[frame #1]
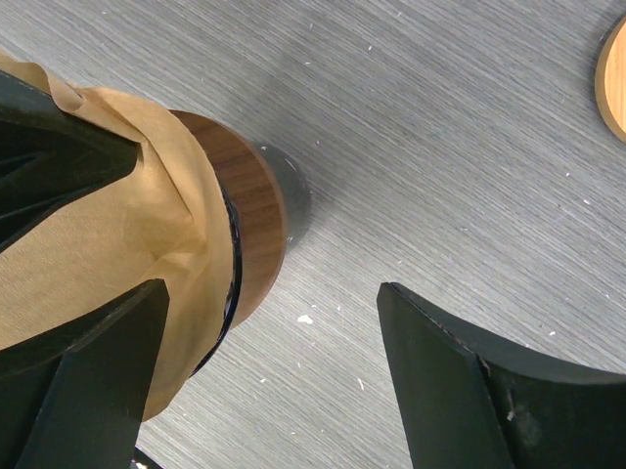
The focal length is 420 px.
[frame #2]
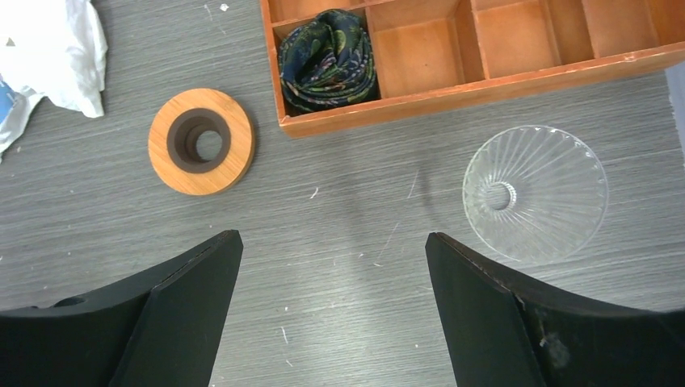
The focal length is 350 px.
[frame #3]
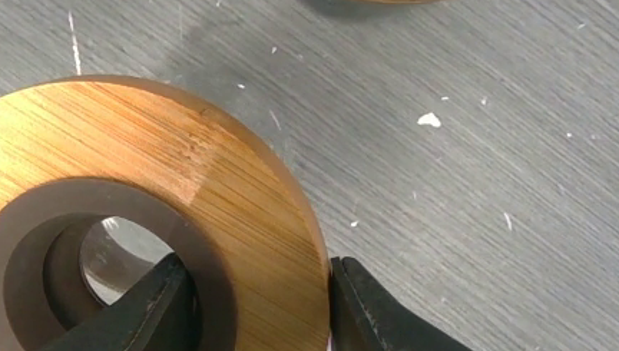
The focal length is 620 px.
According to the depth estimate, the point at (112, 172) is 4.9 inches from the camera.
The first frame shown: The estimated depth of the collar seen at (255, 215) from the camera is 6.6 inches.
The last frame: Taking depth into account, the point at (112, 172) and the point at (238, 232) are 1.1 inches apart.
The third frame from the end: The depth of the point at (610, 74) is 10.0 inches.
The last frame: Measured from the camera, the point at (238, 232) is 5.0 inches away.
